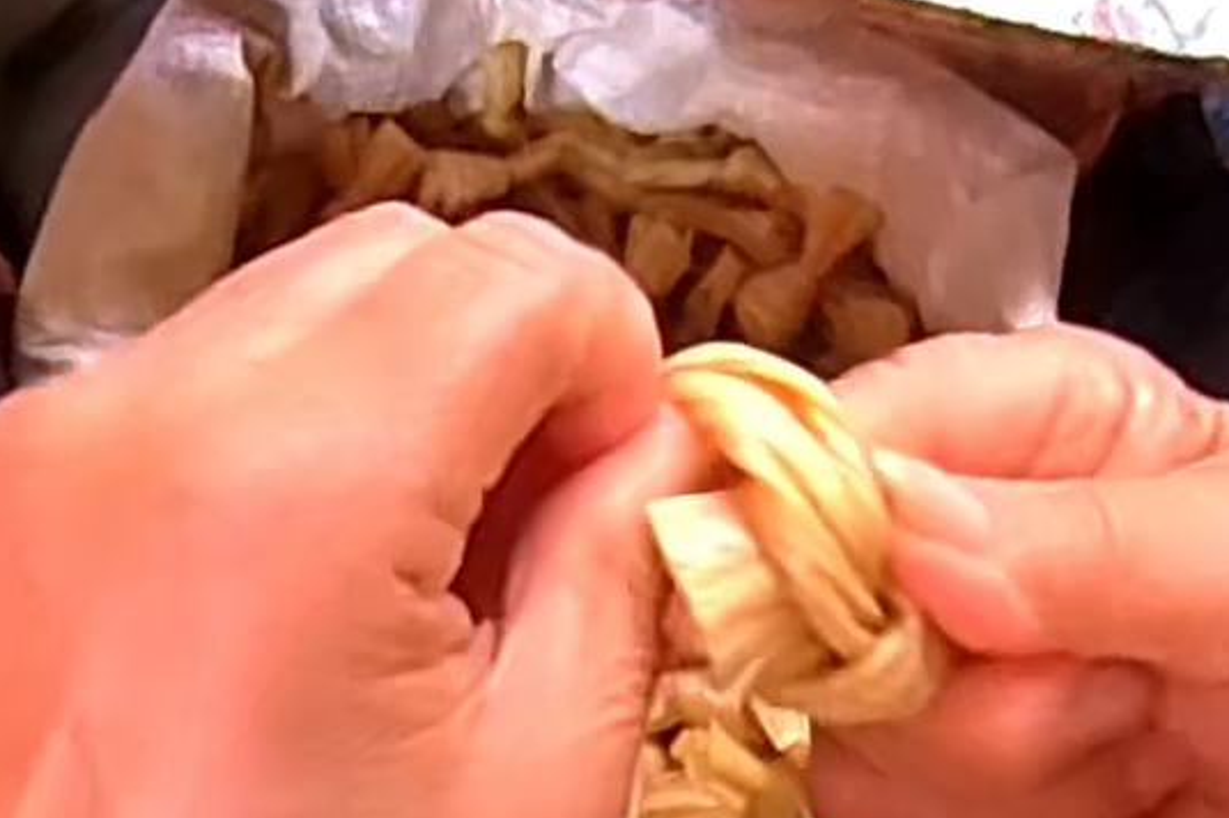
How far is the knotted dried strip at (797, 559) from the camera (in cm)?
20.4
